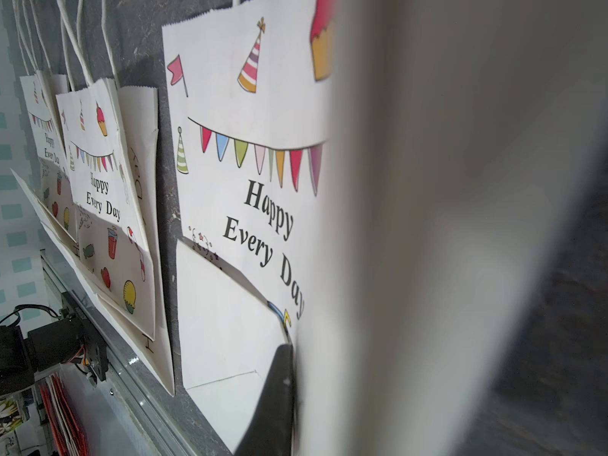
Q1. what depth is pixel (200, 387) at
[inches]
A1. 8.4

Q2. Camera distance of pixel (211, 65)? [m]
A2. 0.126

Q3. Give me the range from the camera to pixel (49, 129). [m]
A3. 0.348

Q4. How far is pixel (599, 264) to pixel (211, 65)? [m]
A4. 0.166

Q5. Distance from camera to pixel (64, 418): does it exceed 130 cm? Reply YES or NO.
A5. NO.

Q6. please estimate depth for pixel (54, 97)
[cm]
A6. 30.0

